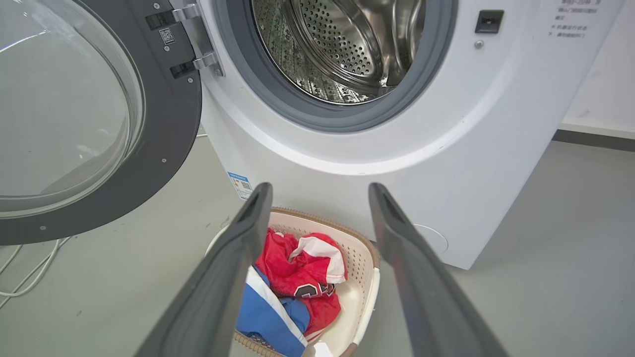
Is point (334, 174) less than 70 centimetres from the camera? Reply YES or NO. YES
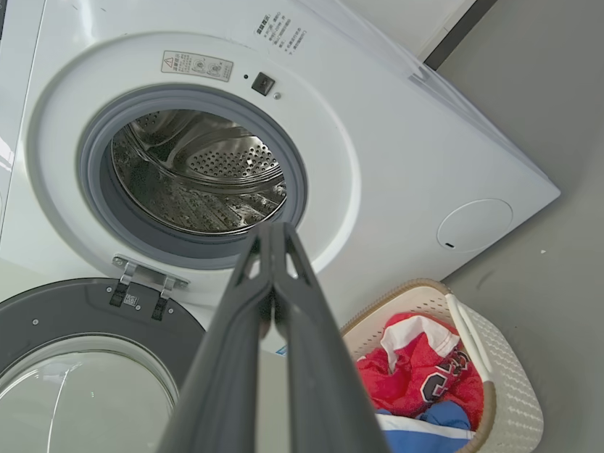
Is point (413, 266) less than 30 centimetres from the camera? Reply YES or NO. NO
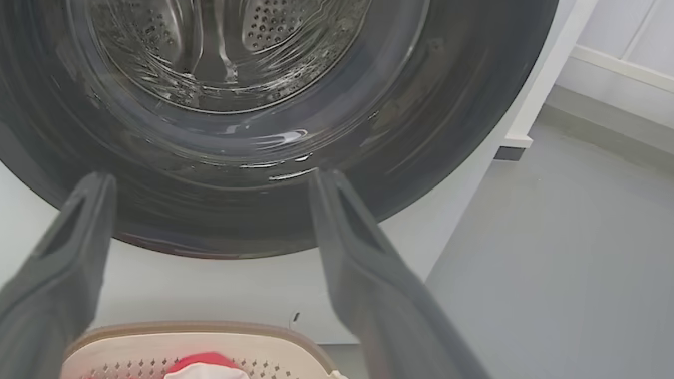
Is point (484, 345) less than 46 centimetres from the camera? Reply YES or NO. NO
